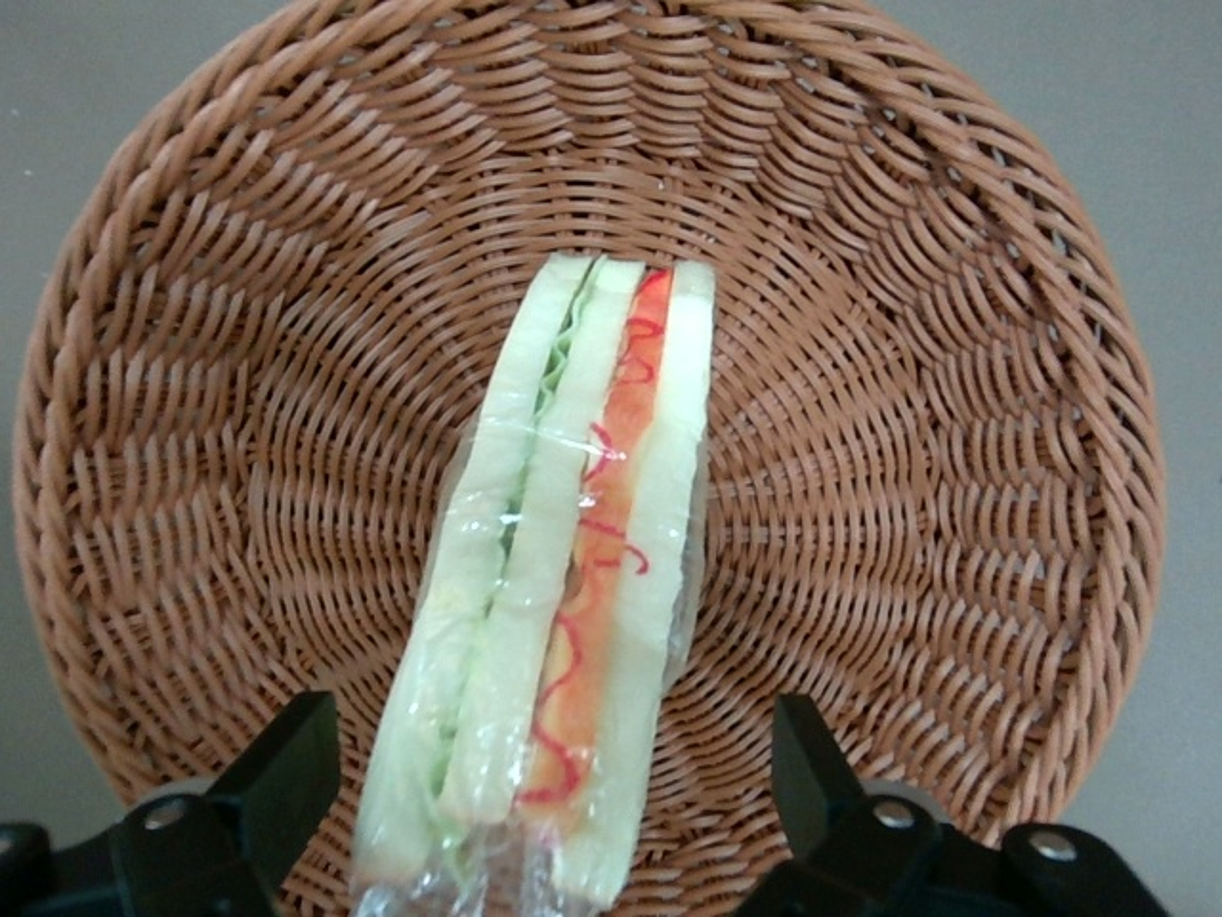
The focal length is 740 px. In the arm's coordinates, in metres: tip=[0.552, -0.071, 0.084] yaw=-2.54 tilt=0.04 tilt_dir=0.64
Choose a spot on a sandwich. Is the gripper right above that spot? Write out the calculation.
Sandwich: at (575, 575)
Going straight down, the gripper lands at: (561, 705)
Gap right in the image ~ 0.005 m
Gap up in the image ~ 0.034 m
Image right, in the arm's axes = (cos(yaw), sin(yaw)) = (cos(-2.54), sin(-2.54)) = (-0.824, -0.566)
Image up, in the arm's axes = (-sin(yaw), cos(yaw)) = (0.566, -0.824)
Move = gap right * image right + gap up * image up = 0.005 * (-0.824, -0.566) + 0.034 * (0.566, -0.824) = (0.015, -0.031) m
Goal = tip + move = (0.552, -0.071) + (0.015, -0.031) = (0.567, -0.102) m
Length of the move = sqrt(0.015**2 + (-0.031)**2) = 0.034 m
Lined up (within 0.02 m)? 0.034 >= 0.02, so no
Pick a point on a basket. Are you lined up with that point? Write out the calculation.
Basket: at (917, 383)
Going straight down, the gripper lands at: (561, 705)
Gap right in the image ~ 0.100 m
Gap up in the image ~ 0.067 m
Image right, in the arm's axes = (cos(yaw), sin(yaw)) = (cos(-2.54), sin(-2.54)) = (-0.824, -0.566)
Image up, in the arm's axes = (-sin(yaw), cos(yaw)) = (0.566, -0.824)
Move = gap right * image right + gap up * image up = 0.100 * (-0.824, -0.566) + 0.067 * (0.566, -0.824) = (-0.044, -0.112) m
Goal = tip + move = (0.552, -0.071) + (-0.044, -0.112) = (0.508, -0.183) m
Length of the move = sqrt((-0.044)**2 + (-0.112)**2) = 0.120 m
Lined up (within 0.02 m)? 0.120 >= 0.02, so no
